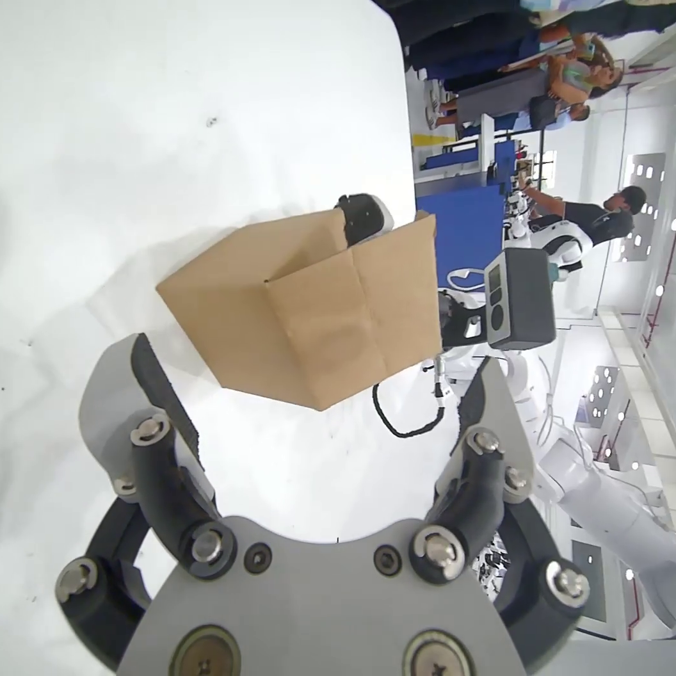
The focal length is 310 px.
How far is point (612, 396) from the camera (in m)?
5.403
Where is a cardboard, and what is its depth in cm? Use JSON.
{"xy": [292, 315], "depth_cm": 13.7}
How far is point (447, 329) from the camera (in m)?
0.299
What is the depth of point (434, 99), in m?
2.984
